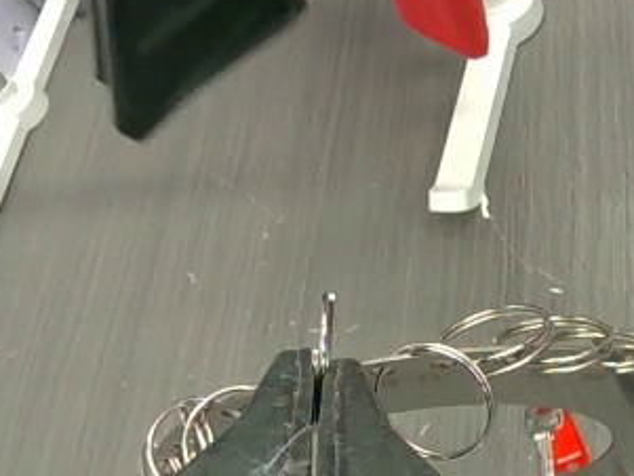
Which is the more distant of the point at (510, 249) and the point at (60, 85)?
The point at (60, 85).
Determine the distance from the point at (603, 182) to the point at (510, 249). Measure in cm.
That's roughly 7.7cm.
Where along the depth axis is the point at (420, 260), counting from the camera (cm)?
59.2cm from the camera.
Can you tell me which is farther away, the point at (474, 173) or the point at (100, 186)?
The farther one is the point at (100, 186).
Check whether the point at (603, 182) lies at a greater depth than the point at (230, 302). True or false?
false
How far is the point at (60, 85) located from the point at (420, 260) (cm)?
~49.7cm
